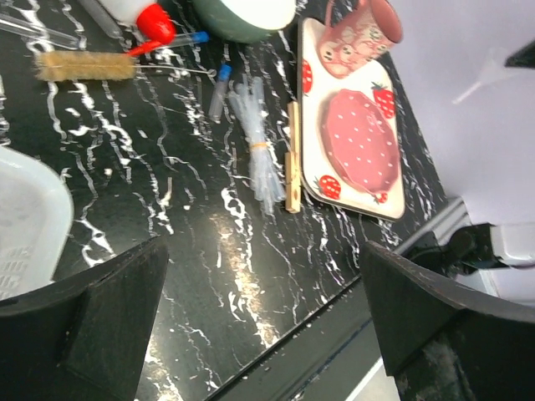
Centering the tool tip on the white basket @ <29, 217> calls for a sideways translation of 0.163m to the left.
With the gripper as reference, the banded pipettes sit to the left.
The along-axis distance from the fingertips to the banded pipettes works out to 0.247m.
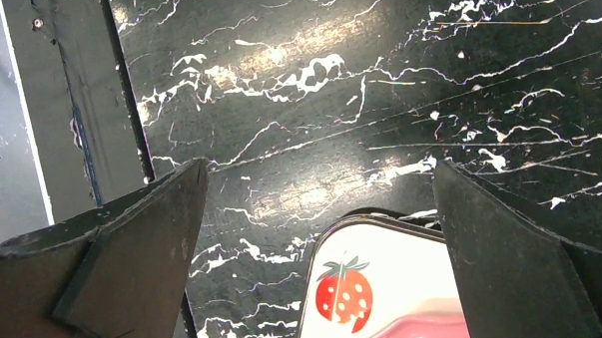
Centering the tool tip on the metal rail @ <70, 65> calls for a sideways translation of 0.253m to the left.
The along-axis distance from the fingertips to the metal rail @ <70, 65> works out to 0.213m.
